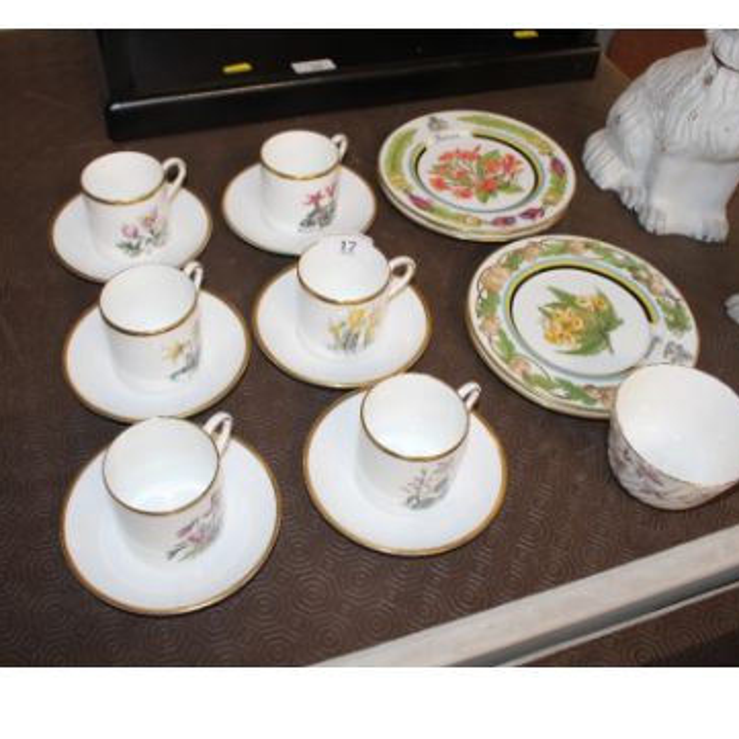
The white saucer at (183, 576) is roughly 13 centimeters across.
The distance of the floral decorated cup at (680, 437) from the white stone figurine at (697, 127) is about 23 centimeters.
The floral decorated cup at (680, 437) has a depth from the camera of 83 centimeters.
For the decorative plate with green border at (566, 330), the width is 16 centimeters.
